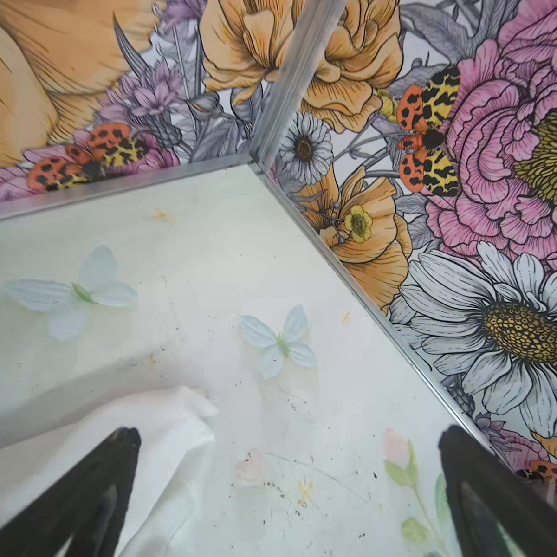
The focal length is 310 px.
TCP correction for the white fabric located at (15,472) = 0.177 meters to the left, then 0.115 meters down.
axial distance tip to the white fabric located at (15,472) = 0.066 meters.
